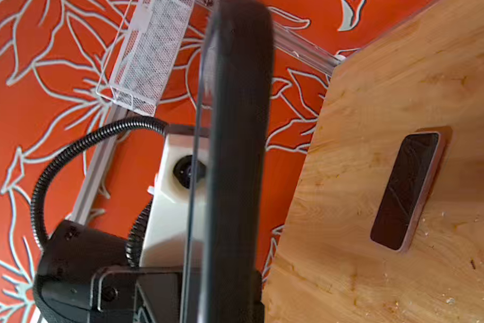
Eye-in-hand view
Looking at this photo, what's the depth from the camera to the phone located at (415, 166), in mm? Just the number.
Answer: 459
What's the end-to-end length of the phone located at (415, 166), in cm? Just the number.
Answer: 15.0
